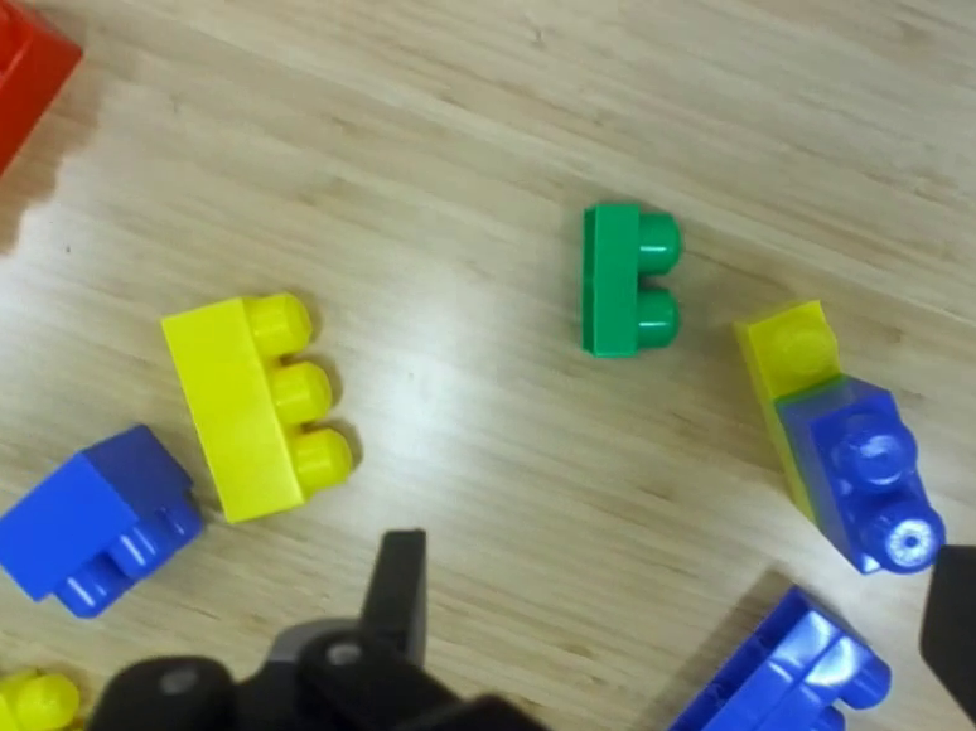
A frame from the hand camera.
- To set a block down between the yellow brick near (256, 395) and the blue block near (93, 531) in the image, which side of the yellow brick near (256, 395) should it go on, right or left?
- left
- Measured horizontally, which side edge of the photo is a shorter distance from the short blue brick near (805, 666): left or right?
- right
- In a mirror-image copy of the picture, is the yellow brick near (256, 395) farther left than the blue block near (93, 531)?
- yes
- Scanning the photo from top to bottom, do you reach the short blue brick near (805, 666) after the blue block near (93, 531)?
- yes
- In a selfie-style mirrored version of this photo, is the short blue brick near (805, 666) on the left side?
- yes
